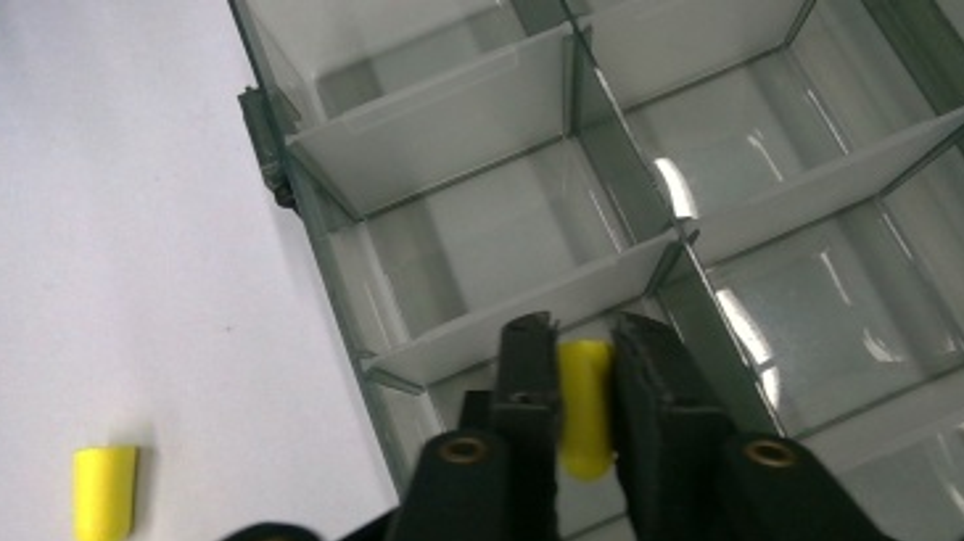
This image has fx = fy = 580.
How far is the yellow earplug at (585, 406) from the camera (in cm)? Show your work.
Physical size ≈ 2.2 cm
Edges: (585, 339), (585, 478)
Apparent size = 478 − 339 = 139 px
Depth = focal length × physical size / apparent size = 580 × 2.2 / 139 = 9.2 cm
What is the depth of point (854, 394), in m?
0.136
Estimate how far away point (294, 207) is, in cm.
13.2
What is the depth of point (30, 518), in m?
0.145
